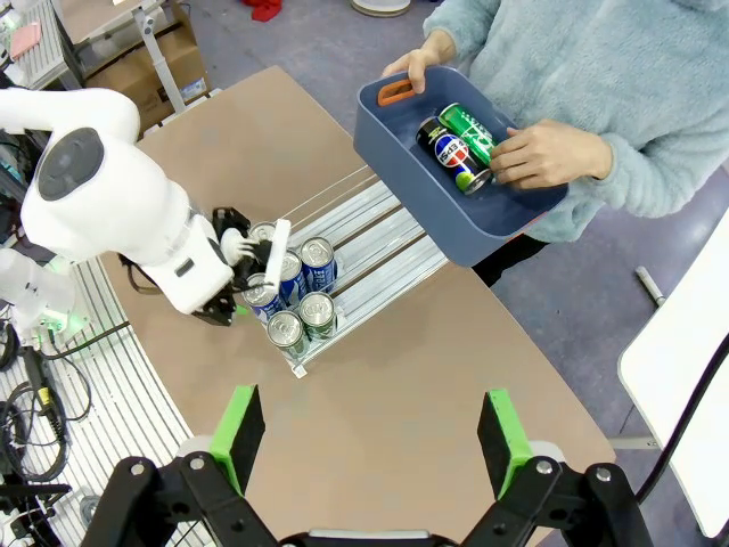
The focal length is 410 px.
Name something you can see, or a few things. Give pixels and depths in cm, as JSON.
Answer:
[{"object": "green can", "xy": [473, 130], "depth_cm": 58.2}, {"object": "Pepsi can", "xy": [452, 152], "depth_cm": 58.3}]

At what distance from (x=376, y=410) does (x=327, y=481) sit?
14.9cm

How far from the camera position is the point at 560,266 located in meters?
1.795

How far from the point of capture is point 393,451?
656 mm

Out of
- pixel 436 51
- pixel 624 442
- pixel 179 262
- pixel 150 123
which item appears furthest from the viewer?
pixel 150 123

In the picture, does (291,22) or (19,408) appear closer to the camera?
(19,408)

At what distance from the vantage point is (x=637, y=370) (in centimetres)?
72.3

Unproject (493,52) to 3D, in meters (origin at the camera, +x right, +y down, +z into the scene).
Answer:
(0.226, -0.396, 0.606)

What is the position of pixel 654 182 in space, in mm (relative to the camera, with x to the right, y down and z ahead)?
(440, -151, 496)

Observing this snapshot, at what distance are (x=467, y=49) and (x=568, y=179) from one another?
1.109 ft

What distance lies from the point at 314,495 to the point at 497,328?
44.1 cm

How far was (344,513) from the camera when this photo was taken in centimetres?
61.9

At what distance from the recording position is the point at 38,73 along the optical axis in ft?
3.751

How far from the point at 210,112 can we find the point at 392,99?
0.509m

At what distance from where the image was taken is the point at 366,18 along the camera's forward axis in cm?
220.6

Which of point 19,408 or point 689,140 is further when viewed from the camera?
point 19,408

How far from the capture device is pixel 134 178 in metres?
0.286

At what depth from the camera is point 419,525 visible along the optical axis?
61.4cm
